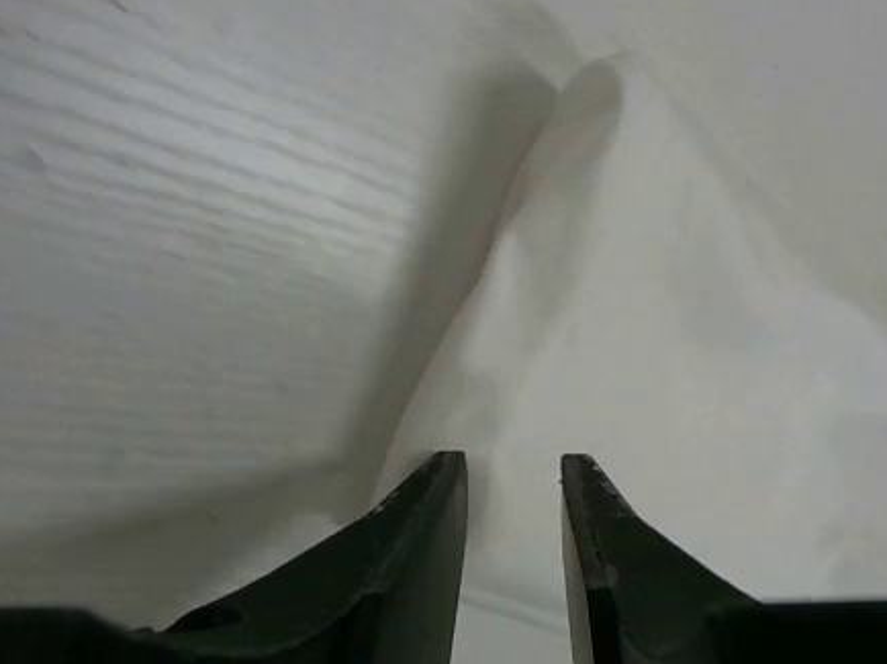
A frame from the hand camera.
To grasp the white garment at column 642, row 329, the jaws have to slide right.
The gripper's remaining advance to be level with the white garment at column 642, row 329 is 57mm.
